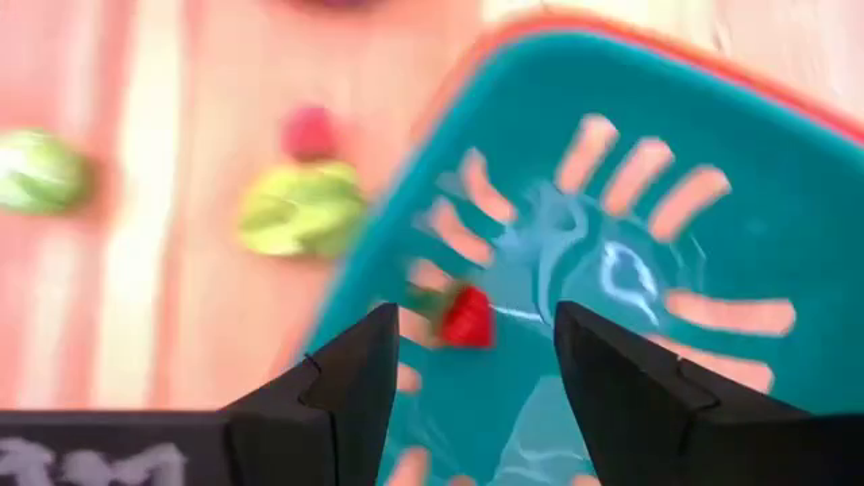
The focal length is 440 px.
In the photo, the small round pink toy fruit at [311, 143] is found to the left of the gripper.
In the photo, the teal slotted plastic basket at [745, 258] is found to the right of the gripper.
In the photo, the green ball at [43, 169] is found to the left of the gripper.
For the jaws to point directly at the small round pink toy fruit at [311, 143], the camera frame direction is up.
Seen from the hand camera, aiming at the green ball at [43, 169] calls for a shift up.
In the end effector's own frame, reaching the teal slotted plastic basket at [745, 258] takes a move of 13.9 cm to the right, 2.3 cm down and 9.7 cm forward.
